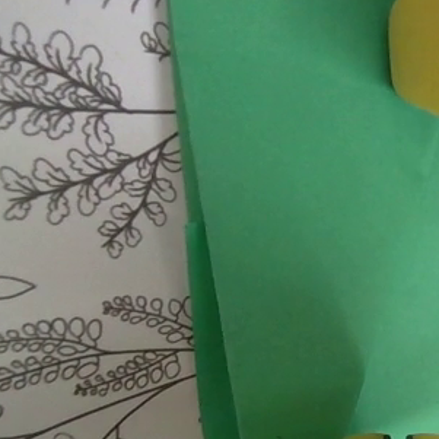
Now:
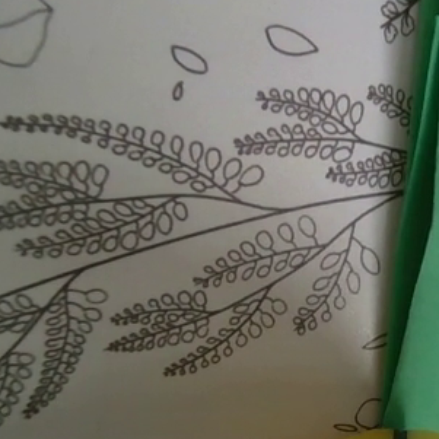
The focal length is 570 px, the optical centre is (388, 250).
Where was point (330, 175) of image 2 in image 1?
[79, 391]
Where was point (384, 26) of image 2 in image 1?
[106, 245]
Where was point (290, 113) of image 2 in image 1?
[19, 348]
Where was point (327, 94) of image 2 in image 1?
[56, 321]
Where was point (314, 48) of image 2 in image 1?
[31, 286]
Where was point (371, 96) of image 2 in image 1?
[107, 311]
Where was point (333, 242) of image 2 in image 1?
out of view
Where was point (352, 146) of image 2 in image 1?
[97, 360]
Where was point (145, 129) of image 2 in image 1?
out of view
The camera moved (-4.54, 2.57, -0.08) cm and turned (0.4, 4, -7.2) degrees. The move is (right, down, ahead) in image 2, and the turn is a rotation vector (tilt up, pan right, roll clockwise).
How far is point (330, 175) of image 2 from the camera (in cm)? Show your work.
Same point in image 1: (79, 391)
Lens distortion: small
With the camera's turn undone = (79, 391) rotated by (-0.4, -4, 7.2) degrees = (8, 357)
Disparity in x = 8 − 330 = -322 px
Pixels from centre = 8 − 388 = -380 px
Depth = (focal length × move right − pixels from centre × move ahead) / disparity = (570 × (-4.54) − (-380) × (-0.08)) / (-322) = (-2587.8 − 30.4) / (-322) = -2618.2 / (-322) = 8.1 cm
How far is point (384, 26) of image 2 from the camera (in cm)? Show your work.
Same point in image 1: (106, 245)
Lens distortion: small
With the camera's turn undone = (106, 245) rotated by (-0.4, -4, 7.2) degrees = (58, 210)
Disparity in x = 58 − 384 = -326 px
Pixels from centre = 58 − 388 = -330 px
Depth = (focal length × move right − pixels from centre × move ahead) / disparity = (570 × (-4.54) − (-330) × (-0.08)) / (-326) = (-2587.8 − 26.4) / (-326) = -2614.2 / (-326) = 8.0 cm
